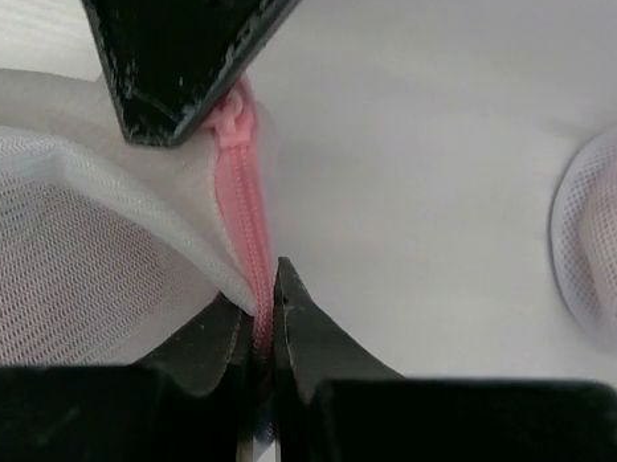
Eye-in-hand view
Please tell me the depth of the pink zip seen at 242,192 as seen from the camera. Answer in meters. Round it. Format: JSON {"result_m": 0.11}
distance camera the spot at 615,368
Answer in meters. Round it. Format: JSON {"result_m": 0.41}
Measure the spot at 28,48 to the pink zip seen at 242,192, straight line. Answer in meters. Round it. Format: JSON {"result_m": 0.21}
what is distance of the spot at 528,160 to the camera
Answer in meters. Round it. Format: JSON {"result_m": 0.38}
